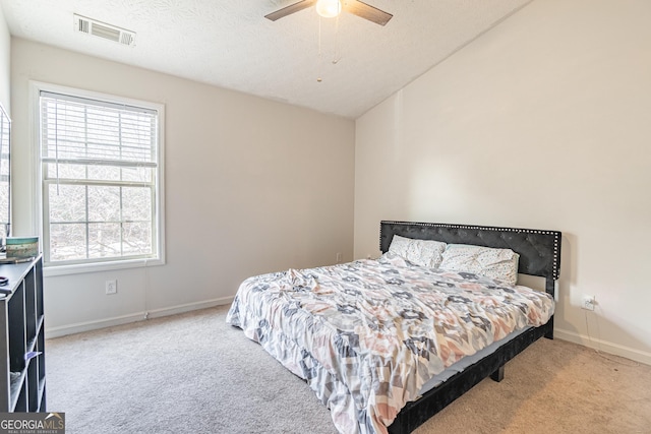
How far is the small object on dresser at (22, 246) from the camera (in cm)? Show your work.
Edge pixels: (5, 247), (38, 247)
Actual size ≈ 16.4 cm
Size in the image = 38 - 5 = 33 px
Focal length ≈ 290 px
Depth = focal length × actual size / size in the image = 290 × 16.4 / 33 = 144.1 cm
